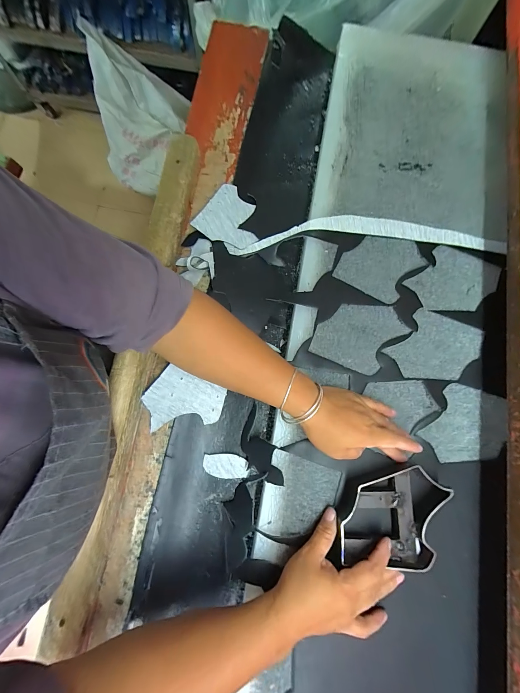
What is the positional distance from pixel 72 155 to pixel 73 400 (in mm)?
1770

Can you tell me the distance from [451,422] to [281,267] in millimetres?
342

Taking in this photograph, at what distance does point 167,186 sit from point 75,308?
0.889 feet

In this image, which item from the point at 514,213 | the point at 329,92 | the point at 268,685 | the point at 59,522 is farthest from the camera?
the point at 329,92

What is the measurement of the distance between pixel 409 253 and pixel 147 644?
0.587 metres

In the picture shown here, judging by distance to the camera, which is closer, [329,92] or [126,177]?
[329,92]

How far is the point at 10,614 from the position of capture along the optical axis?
0.587 feet

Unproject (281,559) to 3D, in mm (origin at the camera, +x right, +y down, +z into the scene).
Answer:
(27, 270, 343)

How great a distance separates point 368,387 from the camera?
385mm

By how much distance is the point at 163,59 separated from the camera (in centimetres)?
97.7

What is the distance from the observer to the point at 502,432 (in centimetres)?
37.5

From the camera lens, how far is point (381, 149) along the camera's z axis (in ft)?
1.484

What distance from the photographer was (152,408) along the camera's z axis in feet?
1.228

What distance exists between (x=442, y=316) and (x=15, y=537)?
0.520m

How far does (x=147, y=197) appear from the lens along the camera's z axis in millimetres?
1353

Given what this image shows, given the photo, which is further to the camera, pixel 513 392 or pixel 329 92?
pixel 329 92

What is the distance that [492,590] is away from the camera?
36.8cm

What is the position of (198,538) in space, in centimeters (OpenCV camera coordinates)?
(-8.5, 26.6, 37.5)

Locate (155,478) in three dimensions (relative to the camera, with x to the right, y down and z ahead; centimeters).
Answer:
(-14.5, 18.3, 37.7)

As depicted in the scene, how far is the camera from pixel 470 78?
0.448 meters

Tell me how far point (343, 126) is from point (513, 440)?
1.757 feet

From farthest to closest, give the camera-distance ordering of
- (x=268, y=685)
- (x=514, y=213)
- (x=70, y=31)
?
(x=70, y=31) > (x=514, y=213) > (x=268, y=685)
